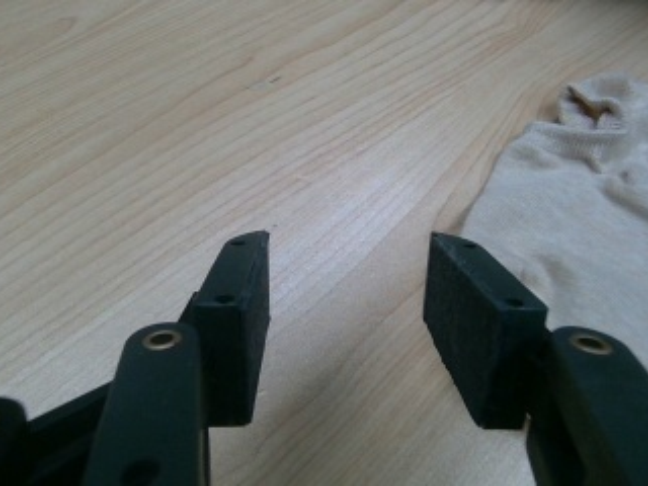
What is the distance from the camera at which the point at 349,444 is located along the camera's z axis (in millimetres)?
125

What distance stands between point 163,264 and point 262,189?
48 mm

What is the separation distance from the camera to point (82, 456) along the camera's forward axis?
5.9 cm

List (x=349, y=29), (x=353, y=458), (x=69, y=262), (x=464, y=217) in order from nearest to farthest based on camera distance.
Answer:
(x=353, y=458) → (x=69, y=262) → (x=464, y=217) → (x=349, y=29)

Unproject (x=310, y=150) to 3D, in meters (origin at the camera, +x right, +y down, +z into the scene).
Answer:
(-0.006, -0.039, 0.187)

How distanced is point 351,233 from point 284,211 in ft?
0.088

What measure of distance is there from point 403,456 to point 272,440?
3.7 cm

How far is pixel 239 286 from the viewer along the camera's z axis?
0.254ft

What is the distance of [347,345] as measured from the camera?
0.461ft

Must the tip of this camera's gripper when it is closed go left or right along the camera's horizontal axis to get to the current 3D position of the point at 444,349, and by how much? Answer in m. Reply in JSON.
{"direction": "right", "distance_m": 0.021}

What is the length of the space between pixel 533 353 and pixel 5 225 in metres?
0.176

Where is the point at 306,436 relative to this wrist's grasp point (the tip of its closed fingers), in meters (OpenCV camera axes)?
(-0.010, 0.048, 0.011)

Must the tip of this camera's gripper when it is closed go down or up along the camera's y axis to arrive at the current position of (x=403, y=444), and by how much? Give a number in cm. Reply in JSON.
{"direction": "down", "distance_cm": 5.0}

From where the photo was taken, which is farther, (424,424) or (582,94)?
(582,94)

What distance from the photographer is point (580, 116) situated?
198mm

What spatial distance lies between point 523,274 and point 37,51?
24.7cm

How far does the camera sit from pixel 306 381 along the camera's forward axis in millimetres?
133

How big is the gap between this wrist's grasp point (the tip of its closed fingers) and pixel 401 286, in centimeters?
4.6

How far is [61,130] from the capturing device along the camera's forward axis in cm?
18.5

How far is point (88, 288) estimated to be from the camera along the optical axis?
146 mm

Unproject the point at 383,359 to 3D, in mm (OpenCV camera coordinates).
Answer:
(19, 37, 139)

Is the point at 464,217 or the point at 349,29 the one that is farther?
the point at 349,29

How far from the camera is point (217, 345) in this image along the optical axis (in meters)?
0.073

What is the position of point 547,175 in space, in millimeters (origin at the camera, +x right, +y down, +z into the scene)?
(91, -28, 182)

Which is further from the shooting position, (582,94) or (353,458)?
(582,94)

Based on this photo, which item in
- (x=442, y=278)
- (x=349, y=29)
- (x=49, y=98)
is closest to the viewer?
(x=442, y=278)

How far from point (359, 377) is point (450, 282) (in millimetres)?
56
